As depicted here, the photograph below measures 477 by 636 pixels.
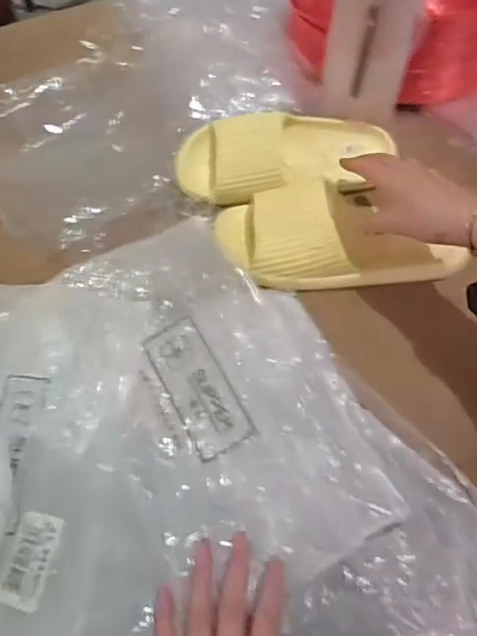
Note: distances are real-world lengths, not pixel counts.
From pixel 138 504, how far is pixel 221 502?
64 millimetres

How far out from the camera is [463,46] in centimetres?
63.8

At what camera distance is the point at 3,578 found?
41.9 centimetres

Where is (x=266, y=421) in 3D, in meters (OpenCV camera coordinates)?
(0.019, 0.078, 0.471)

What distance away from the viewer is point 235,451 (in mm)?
470

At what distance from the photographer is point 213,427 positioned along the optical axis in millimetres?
478

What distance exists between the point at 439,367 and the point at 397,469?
4.10 inches

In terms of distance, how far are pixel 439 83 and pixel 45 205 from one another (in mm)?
519

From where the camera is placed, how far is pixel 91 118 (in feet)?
2.153

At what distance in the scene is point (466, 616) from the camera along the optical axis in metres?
0.419

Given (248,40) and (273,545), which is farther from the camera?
(248,40)

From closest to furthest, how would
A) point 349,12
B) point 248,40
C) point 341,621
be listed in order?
1. point 341,621
2. point 349,12
3. point 248,40

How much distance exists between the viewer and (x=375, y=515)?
44.0 centimetres

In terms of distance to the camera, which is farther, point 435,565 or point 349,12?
point 349,12

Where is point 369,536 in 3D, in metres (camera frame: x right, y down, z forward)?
(0.089, 0.148, 0.437)

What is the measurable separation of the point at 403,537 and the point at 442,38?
1.807 feet

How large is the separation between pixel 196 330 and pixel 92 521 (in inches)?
6.80

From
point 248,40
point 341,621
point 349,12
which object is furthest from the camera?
point 248,40

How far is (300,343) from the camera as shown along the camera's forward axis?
1.561 feet

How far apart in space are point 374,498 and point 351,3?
0.434 meters

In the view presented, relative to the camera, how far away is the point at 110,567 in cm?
43.2

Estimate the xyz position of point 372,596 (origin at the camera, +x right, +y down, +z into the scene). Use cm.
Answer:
(8.7, 18.1, 42.6)
